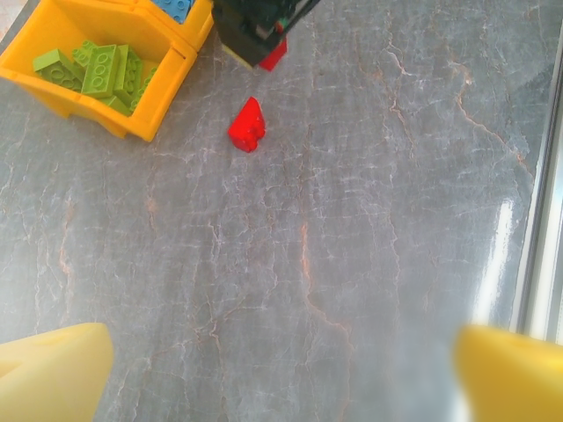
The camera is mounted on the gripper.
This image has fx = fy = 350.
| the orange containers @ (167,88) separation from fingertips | 13.9 inches. |
